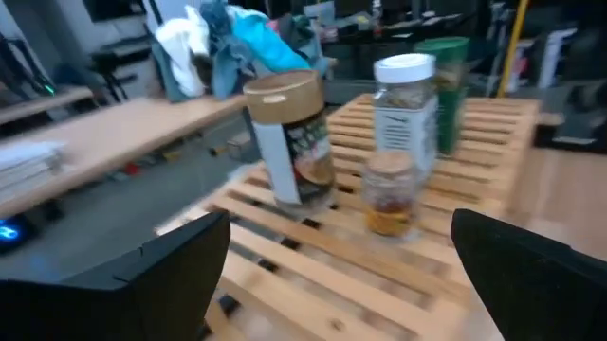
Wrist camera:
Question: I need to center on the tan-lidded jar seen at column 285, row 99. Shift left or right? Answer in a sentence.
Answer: For the tan-lidded jar seen at column 285, row 99, it's left.

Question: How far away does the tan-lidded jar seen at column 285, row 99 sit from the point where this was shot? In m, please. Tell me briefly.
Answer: Depth: 0.214 metres.

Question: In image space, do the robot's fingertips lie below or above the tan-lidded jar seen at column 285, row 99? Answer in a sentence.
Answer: The robot's fingertips appear below the tan-lidded jar seen at column 285, row 99 in the photo.

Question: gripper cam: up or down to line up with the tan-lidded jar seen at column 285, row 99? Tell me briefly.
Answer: Direction: up.

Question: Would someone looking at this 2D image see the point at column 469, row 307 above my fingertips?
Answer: No.

